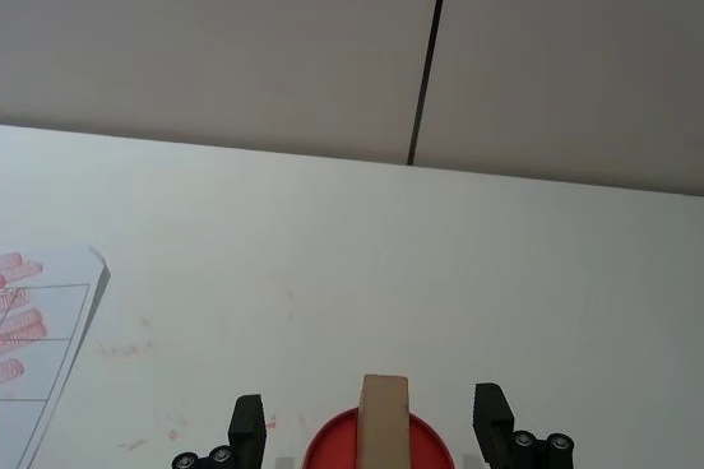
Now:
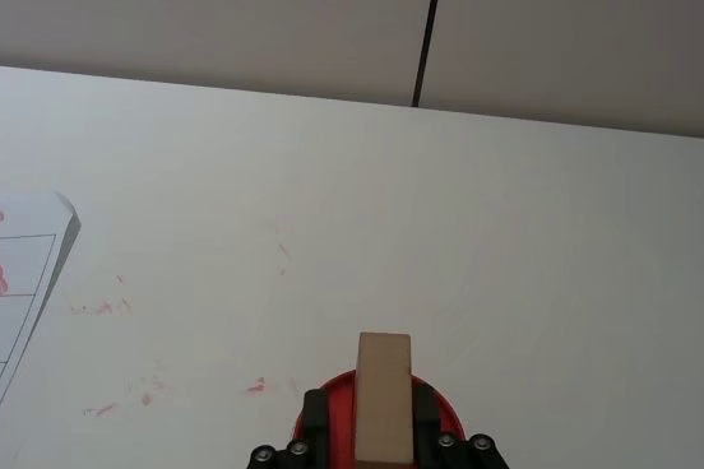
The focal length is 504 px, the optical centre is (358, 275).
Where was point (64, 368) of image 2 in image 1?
[98, 406]
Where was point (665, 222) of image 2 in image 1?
[634, 271]
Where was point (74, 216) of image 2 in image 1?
[105, 267]
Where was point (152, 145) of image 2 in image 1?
[173, 202]
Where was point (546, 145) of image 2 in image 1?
[528, 200]
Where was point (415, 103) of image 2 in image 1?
[410, 161]
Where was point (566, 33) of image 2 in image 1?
[543, 103]
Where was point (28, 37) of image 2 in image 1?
[61, 102]
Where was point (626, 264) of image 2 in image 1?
[600, 309]
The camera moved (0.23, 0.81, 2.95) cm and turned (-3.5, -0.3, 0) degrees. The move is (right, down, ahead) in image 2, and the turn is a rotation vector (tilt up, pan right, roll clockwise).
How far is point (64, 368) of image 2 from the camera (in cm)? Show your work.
In image 1: (98, 406)
Lens distortion: small
With the camera's turn undone = (98, 406) rotated by (3.5, 0.3, 0) degrees = (105, 373)
Shift in x = 105 - 64 = 41 px
Pixels from centre = 105 - 358 = -253 px
Depth = (focal length * move right - pixels from centre * move ahead) / shift = (504 * 0.23 - (-253) * 2.95) / 41 = (115.92 - (-746.35)) / 41 = 862.27 / 41 = 21.0 cm
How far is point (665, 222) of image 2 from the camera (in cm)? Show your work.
In image 1: (634, 271)
Lens distortion: small
With the camera's turn undone = (634, 271) rotated by (3.5, 0.3, 0) degrees = (638, 240)
Shift in x = 638 - 665 = -27 px
Pixels from centre = 638 - 358 = 280 px
Depth = (focal length * move right - pixels from centre * move ahead) / shift = (504 * 0.23 - 280 * 2.95) / (-27) = (115.92 - 826) / (-27) = -710.08 / (-27) = 26.3 cm
